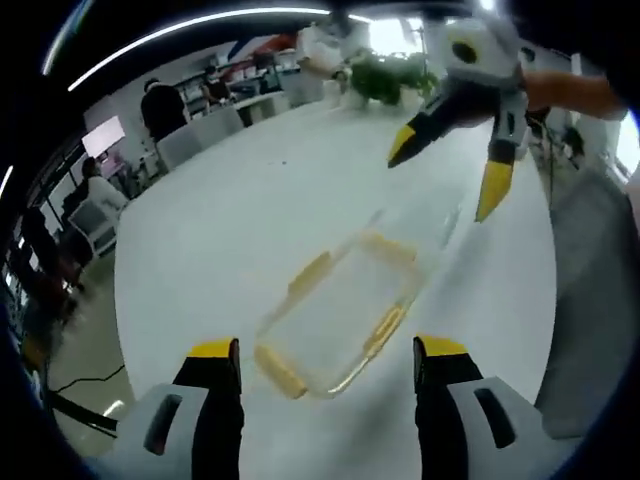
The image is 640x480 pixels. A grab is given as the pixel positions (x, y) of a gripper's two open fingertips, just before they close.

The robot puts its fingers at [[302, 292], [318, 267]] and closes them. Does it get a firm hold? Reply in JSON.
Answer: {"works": false, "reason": "too_narrow"}

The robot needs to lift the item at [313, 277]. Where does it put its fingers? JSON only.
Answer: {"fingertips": [[286, 303], [334, 254]]}

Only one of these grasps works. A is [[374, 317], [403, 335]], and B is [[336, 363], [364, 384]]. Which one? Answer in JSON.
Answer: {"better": "A", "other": "misses"}

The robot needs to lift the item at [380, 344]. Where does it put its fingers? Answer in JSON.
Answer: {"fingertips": [[371, 322], [399, 339]]}

